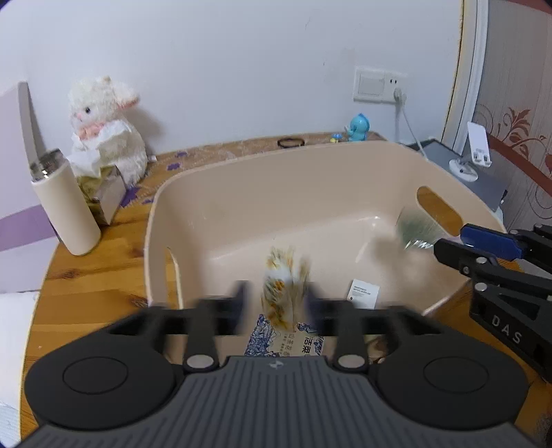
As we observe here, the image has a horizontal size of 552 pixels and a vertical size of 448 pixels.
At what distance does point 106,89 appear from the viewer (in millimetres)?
336

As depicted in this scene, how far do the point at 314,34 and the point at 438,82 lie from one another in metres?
0.43

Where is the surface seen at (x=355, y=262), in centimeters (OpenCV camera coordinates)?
(9.2, 4.5, 29.8)

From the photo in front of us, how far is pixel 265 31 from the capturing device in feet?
1.38

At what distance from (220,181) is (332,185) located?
0.441 feet

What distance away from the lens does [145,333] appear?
7.0 cm

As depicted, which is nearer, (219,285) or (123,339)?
(123,339)

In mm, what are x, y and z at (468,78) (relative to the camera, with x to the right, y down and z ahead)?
(614, -474, 558)

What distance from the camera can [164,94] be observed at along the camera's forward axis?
17.84 inches

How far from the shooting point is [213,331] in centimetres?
7.5

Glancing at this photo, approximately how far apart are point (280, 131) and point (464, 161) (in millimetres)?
515

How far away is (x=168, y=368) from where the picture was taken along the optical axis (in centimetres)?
5.4

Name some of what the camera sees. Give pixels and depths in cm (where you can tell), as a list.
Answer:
- white plush lamb [104,131]: 35.1 cm
- beige basket [242,193]: 26.9 cm
- tissue box [104,193]: 33.8 cm
- cream thermos [66,203]: 25.2 cm
- floral cloth [285,286]
- wooden table [86,276]: 27.5 cm

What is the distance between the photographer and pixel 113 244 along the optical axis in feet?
1.06

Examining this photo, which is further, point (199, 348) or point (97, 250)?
point (97, 250)

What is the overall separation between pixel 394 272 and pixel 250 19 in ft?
1.71

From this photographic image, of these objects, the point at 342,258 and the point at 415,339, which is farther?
the point at 342,258

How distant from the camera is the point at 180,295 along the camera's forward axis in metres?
0.20
